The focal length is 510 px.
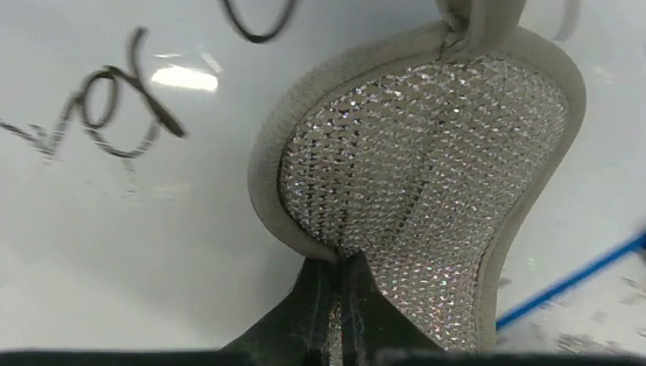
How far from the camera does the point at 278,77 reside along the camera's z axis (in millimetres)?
136

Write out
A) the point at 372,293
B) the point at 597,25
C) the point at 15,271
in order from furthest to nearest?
the point at 15,271 > the point at 597,25 > the point at 372,293

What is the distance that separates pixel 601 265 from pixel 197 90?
154 millimetres

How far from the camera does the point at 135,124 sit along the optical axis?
14.0cm

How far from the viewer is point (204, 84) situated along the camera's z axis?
13.5 centimetres

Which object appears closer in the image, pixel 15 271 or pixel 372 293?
pixel 372 293

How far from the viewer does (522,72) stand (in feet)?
0.369

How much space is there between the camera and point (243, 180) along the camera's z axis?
15.2 centimetres

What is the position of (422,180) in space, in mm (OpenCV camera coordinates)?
(24, -1, 123)

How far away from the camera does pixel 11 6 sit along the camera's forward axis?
0.122m

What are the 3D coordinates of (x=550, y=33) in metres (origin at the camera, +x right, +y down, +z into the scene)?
(0.061, -0.040, 0.134)

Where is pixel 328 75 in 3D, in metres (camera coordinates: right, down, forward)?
(0.001, -0.022, 0.106)

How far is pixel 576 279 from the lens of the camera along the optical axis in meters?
0.185

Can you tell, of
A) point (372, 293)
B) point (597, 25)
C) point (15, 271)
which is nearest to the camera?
point (372, 293)

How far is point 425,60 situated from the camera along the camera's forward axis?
105 millimetres

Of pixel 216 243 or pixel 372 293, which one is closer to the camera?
pixel 372 293

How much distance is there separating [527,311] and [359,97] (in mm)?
131

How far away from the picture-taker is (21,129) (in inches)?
5.45

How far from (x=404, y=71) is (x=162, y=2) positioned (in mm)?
62

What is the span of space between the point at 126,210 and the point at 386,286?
8.1cm

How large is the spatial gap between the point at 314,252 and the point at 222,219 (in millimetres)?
44

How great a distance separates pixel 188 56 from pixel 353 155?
0.171 feet

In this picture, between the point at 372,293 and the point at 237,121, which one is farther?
the point at 237,121
